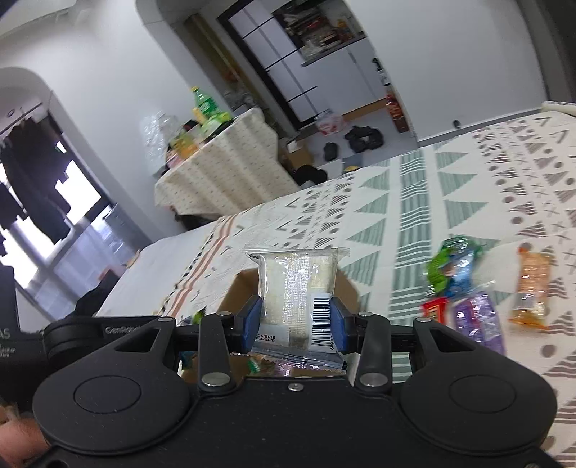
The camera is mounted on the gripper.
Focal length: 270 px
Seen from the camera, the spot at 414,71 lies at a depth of 1.08 meters.
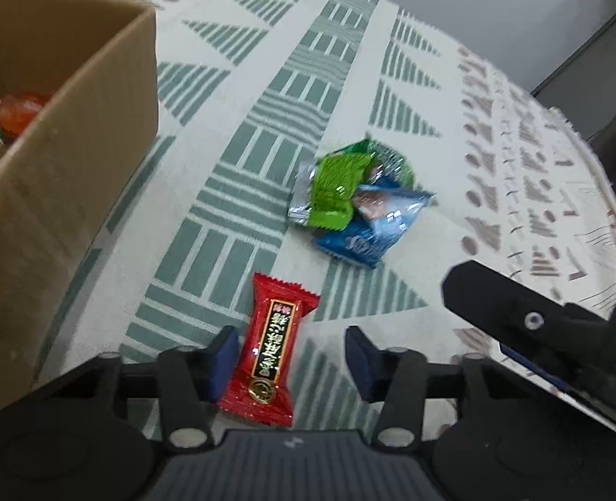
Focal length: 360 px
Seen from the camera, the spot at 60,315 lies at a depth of 0.13 meters.
